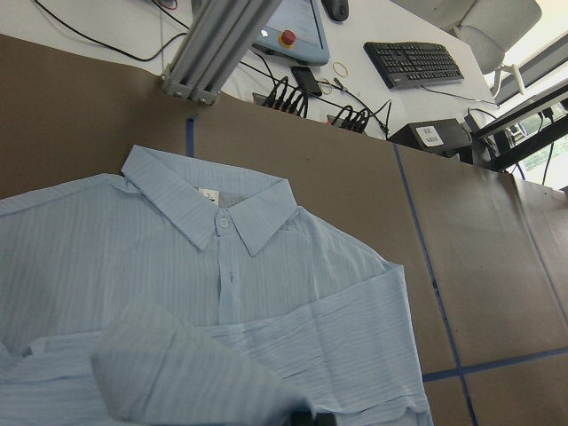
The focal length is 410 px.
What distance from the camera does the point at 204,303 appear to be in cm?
42.7

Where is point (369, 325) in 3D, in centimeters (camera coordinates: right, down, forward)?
(11.2, 14.4, 54.2)

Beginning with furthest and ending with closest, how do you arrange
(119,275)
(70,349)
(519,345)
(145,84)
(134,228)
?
(519,345)
(145,84)
(134,228)
(119,275)
(70,349)

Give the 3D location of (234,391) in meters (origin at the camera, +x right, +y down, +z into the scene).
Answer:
(-0.021, 0.075, 0.175)

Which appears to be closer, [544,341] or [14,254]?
[14,254]

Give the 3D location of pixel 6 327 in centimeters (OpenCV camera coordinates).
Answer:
(-22.1, 8.9, 32.6)

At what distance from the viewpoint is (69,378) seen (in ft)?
1.101

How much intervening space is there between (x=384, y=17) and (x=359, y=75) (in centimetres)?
34.8

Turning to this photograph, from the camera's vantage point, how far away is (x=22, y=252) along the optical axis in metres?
0.355

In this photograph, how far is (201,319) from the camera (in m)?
0.418

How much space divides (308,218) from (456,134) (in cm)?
61.9

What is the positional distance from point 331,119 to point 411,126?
186 mm

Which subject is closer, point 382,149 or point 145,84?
point 145,84

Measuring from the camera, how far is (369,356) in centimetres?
52.0

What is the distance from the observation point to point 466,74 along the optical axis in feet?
4.523

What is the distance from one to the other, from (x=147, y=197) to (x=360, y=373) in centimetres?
32.4

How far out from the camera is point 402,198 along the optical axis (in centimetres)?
70.2

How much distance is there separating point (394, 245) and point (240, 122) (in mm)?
297

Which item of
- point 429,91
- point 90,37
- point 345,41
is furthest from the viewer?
point 429,91

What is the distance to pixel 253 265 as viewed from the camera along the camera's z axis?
48.1cm

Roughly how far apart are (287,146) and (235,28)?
19.6 centimetres

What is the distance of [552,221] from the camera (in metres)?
1.020
